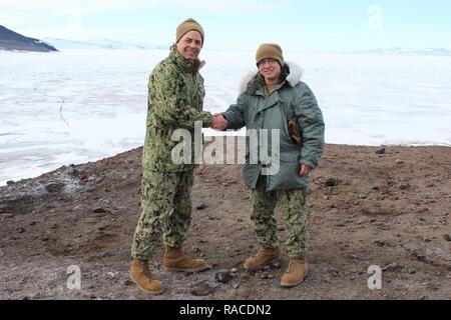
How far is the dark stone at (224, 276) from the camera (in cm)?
414.5
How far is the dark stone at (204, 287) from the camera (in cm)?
399.0
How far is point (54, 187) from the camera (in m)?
7.58
